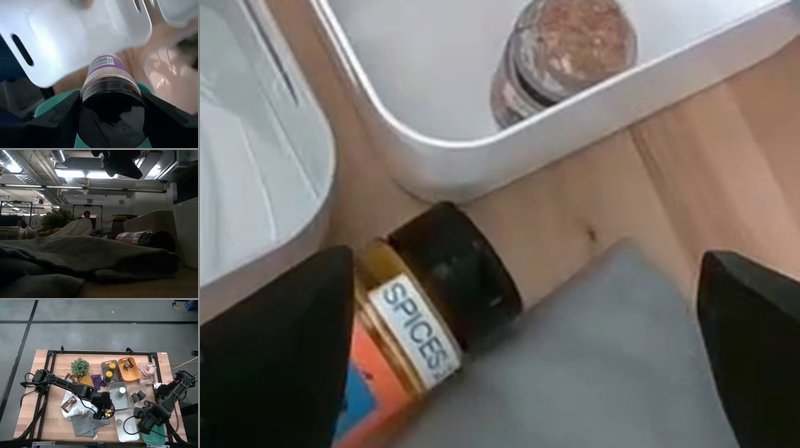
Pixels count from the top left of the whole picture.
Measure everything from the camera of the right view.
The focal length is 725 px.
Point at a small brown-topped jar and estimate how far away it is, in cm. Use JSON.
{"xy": [566, 52], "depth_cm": 22.3}
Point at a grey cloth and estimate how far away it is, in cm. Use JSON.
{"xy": [615, 398], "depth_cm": 22.6}
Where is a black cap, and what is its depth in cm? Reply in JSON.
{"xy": [462, 272], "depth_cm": 21.1}
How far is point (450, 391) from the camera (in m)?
0.238
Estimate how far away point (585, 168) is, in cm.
27.3
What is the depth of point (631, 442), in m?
0.221
